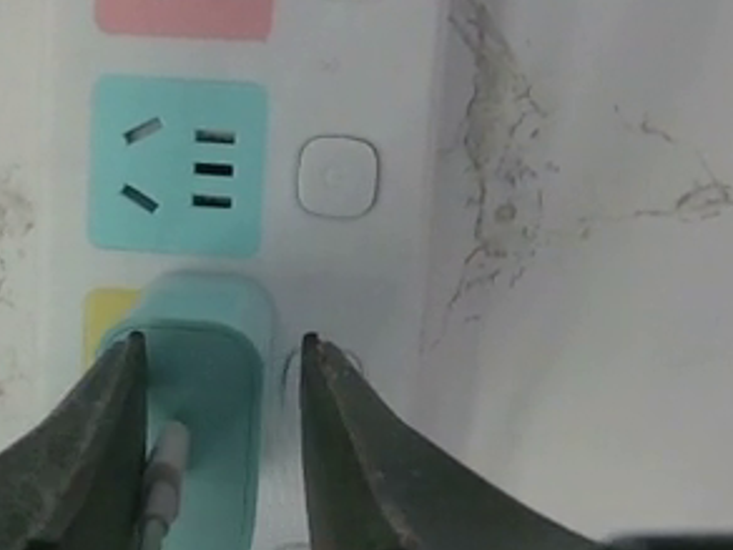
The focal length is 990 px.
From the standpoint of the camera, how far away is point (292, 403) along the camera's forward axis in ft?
0.648

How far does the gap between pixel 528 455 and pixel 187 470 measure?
10.2 cm

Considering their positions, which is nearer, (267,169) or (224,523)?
(224,523)

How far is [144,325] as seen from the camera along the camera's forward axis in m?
0.157

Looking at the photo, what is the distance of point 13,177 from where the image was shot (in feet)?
0.704

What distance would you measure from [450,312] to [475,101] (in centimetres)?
4.7

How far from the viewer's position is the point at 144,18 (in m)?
0.181

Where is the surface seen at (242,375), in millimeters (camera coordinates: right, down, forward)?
(-20, 16, 156)

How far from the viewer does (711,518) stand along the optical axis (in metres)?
0.238

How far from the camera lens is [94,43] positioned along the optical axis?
18.3cm

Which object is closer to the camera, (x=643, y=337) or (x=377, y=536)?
(x=377, y=536)

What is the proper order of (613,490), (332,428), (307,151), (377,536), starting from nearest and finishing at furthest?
1. (377,536)
2. (332,428)
3. (307,151)
4. (613,490)

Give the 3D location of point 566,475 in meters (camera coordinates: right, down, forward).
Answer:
(0.045, 0.046, 0.235)

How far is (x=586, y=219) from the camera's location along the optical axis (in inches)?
8.78

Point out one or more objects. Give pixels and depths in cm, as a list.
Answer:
- plug (217, 480): 15.6 cm

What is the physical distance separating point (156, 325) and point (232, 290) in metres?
0.025

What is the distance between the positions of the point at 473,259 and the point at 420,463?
0.417 feet

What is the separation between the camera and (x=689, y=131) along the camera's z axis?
22.0 centimetres
